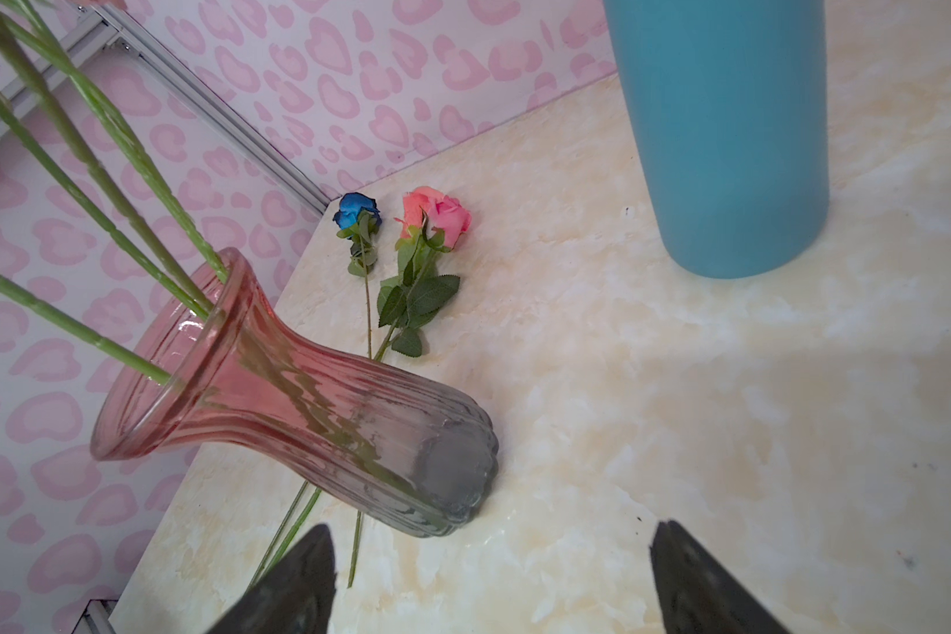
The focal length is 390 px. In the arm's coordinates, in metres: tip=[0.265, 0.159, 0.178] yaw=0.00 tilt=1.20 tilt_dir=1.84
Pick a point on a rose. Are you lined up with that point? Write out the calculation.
Rose: pixel (423, 204)
Spot straight below the gripper: (665, 594)
Gap right in the picture ~ -0.172 m
Gap up in the picture ~ 0.380 m
Picture right, in the arm's axes = (cos(yaw), sin(yaw)) = (cos(0.00), sin(0.00)) = (1.000, 0.000)
Picture up, in the arm's axes = (-sin(yaw), cos(yaw)) = (0.000, 1.000)
Move = gap right * picture right + gap up * picture up = -0.172 * (1.000, 0.000) + 0.380 * (0.000, 1.000) = (-0.172, 0.380) m
New position = tip + move = (0.265, 0.159) + (-0.172, 0.380) = (0.093, 0.539) m
Length of the move = sqrt((-0.172)**2 + 0.380**2) = 0.417 m
Lined up (within 0.02 m)? 0.417 >= 0.02, so no
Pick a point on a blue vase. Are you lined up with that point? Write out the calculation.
Blue vase: pixel (720, 47)
Spot straight below the gripper: (665, 594)
Gap right in the picture ~ 0.104 m
Gap up in the picture ~ 0.163 m
Picture right, in the arm's axes = (cos(yaw), sin(yaw)) = (cos(0.00), sin(0.00)) = (1.000, 0.000)
Picture up, in the arm's axes = (-sin(yaw), cos(yaw)) = (0.000, 1.000)
Move = gap right * picture right + gap up * picture up = 0.104 * (1.000, 0.000) + 0.163 * (0.000, 1.000) = (0.104, 0.163) m
New position = tip + move = (0.265, 0.159) + (0.104, 0.163) = (0.369, 0.322) m
Length of the move = sqrt(0.104**2 + 0.163**2) = 0.193 m
Lined up (within 0.02 m)? 0.193 >= 0.02, so no
